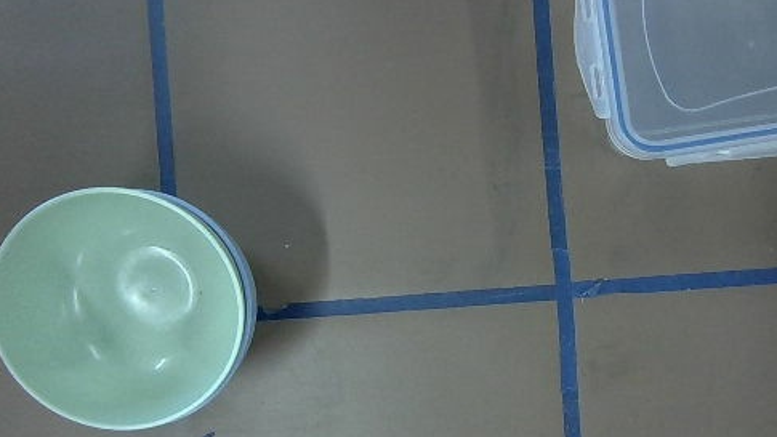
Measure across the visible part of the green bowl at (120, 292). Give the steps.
True size ~ 13.5 cm
Opposite edges: (103, 428), (136, 192)
Apparent size = sqrt((136 - 103)**2 + (428 - 192)**2) = 238 px
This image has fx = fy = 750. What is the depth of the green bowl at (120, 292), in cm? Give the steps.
Distance = focal length * true size / apparent size = 750 * 13.5 / 238 = 42.5 cm
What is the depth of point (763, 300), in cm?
46.1
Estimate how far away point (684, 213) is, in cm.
46.2
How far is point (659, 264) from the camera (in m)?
0.464
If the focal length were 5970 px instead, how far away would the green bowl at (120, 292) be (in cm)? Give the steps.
Distance = focal length * true size / apparent size = 5970 * 13.5 / 238 = 338.6 cm
